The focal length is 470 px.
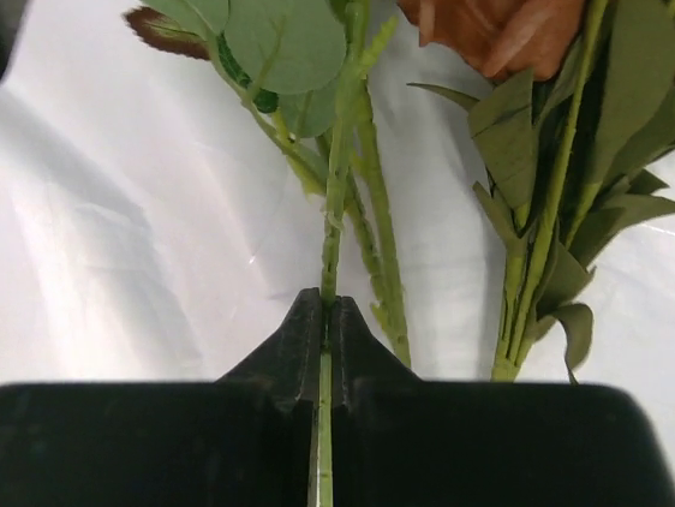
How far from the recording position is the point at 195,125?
0.508ft

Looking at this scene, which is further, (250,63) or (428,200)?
(428,200)

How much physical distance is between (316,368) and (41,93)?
14.5cm

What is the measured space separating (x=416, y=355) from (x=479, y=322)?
0.03 meters

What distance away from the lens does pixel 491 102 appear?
105mm

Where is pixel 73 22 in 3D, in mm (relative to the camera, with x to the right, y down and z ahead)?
(-85, -75, 150)

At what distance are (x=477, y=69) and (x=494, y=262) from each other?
6.6 cm

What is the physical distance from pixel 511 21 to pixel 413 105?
0.04 metres

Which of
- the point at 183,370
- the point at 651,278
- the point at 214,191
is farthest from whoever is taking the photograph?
the point at 183,370

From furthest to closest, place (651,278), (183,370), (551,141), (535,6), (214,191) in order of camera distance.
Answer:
(183,370)
(214,191)
(651,278)
(551,141)
(535,6)

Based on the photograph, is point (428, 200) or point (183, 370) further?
point (183, 370)

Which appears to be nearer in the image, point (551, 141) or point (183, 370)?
point (551, 141)

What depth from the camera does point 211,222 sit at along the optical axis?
0.547 ft

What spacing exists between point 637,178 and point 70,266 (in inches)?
7.45

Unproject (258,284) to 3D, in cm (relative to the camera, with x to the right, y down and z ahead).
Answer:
(-2.9, 1.1, 17.1)

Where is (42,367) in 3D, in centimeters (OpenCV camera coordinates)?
(-12.2, 4.7, 19.2)

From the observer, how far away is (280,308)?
17.2 cm

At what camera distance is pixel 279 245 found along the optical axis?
0.538 feet

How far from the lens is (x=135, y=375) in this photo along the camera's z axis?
0.630ft

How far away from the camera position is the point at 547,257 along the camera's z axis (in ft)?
0.42

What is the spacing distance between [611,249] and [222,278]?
0.13 m

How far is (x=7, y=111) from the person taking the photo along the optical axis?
16.0 centimetres

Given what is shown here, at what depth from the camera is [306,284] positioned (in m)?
0.17
